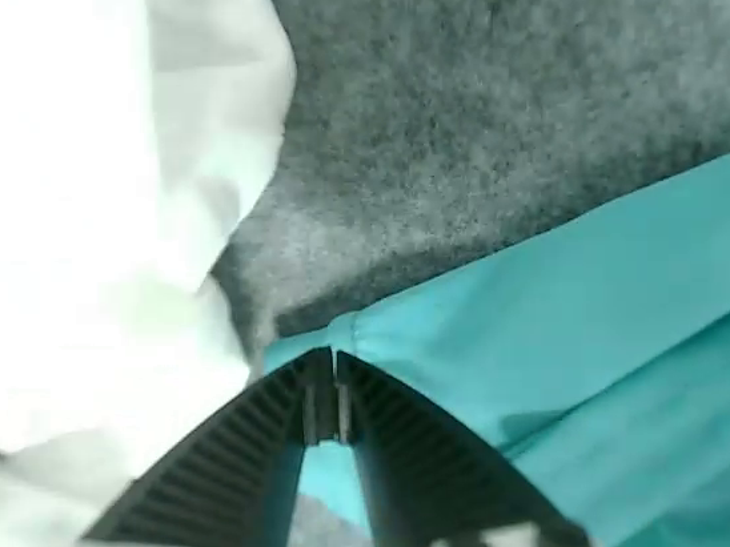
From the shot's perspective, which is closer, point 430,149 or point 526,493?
point 526,493

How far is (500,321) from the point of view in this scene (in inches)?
5.51

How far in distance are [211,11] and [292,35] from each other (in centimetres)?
1.8

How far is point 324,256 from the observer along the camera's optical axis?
157 millimetres

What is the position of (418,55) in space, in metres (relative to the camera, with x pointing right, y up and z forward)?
(0.012, 0.050, 0.137)

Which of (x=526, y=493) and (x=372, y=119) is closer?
(x=526, y=493)

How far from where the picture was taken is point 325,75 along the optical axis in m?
0.139

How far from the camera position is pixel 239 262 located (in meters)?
0.158

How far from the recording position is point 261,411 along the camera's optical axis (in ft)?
0.359

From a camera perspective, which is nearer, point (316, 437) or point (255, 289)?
point (316, 437)

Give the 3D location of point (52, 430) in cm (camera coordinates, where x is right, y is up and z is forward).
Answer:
(-7.2, -3.6, 14.0)

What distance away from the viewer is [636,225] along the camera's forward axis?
0.133 m

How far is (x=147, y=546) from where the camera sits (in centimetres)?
7.9

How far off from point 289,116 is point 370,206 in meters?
0.030

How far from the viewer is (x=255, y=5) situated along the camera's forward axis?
13.2cm

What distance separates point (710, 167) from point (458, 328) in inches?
2.56

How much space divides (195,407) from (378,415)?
0.187ft

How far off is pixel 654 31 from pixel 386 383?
0.099 meters

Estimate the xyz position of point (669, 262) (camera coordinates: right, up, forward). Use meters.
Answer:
(0.067, 0.002, 0.133)

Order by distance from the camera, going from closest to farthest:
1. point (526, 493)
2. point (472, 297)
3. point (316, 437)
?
point (526, 493) → point (316, 437) → point (472, 297)

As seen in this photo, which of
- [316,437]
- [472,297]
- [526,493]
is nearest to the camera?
[526,493]

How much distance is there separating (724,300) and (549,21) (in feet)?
0.241

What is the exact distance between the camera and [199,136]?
13.0 cm
